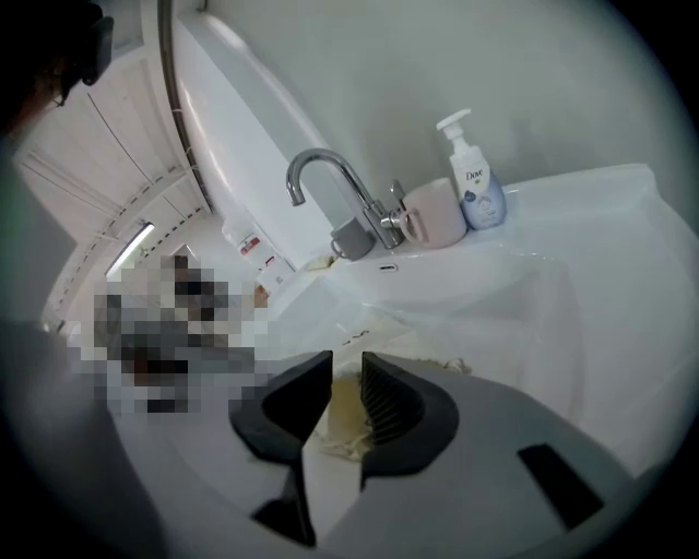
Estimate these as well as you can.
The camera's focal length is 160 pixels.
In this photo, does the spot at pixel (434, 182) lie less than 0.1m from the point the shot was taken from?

No

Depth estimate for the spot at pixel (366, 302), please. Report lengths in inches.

19.2

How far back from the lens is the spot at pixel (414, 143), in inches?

13.7

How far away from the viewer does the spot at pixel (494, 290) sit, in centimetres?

20.4

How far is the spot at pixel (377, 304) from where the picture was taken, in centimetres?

45.0

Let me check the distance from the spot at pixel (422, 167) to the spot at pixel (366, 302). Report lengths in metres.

0.416

